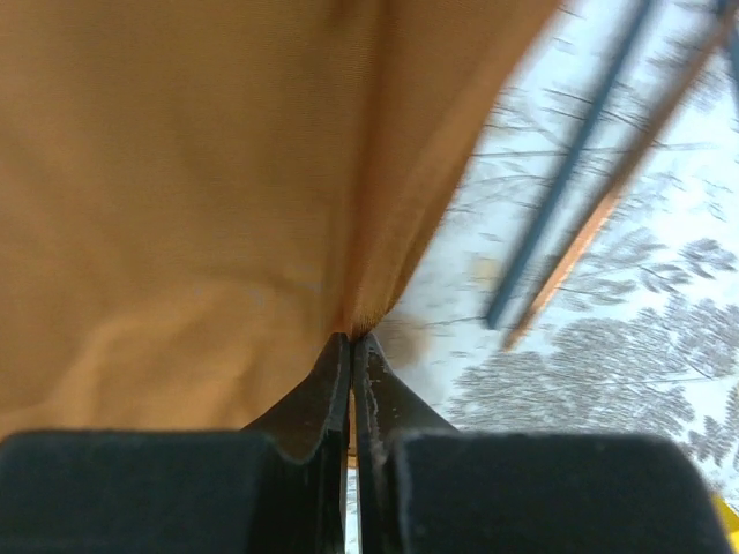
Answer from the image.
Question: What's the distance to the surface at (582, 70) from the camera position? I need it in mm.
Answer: Maybe 180 millimeters.

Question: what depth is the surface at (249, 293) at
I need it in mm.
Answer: It's 196 millimeters away.

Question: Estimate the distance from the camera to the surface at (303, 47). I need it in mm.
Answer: Its depth is about 160 millimeters.

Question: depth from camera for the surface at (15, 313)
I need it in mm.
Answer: Looks like 181 millimeters.

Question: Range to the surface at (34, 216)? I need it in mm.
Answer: The surface at (34, 216) sits about 169 millimeters away.

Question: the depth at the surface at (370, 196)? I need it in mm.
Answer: I'd say 177 millimeters.

